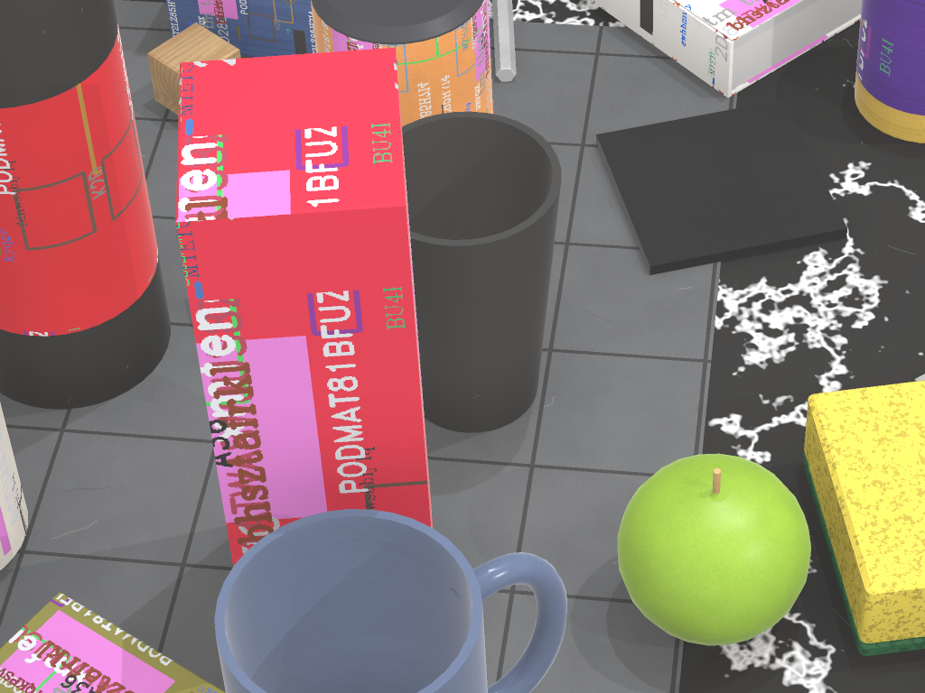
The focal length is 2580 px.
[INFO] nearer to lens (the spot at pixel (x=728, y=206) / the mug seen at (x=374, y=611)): The mug seen at (x=374, y=611)
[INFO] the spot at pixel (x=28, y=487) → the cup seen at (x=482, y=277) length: 19.3 cm
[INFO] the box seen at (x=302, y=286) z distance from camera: 75.3 cm
